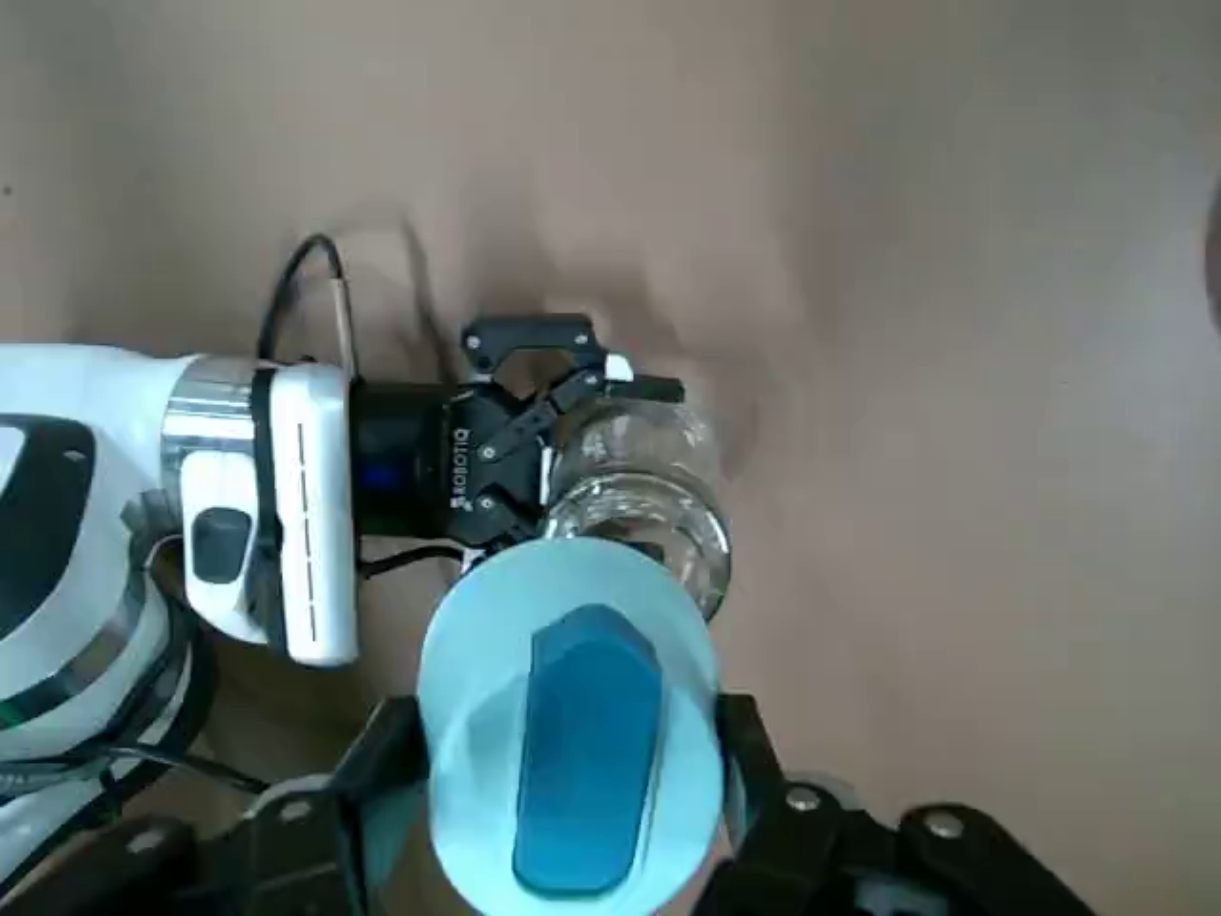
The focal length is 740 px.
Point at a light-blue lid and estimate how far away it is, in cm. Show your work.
Pixel: (567, 745)
Edge pixels: (523, 746), (655, 758)
Size in pixels = √((655 − 523)² + (758 − 746)²) = 133 px
Actual size ≈ 2.1 cm
Distance from the camera = focal length × actual size ÷ size in pixels = 740 × 2.1 ÷ 133 = 11.7 cm
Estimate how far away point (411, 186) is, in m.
0.366
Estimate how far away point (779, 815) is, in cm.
10.0
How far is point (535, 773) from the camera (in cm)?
11.9
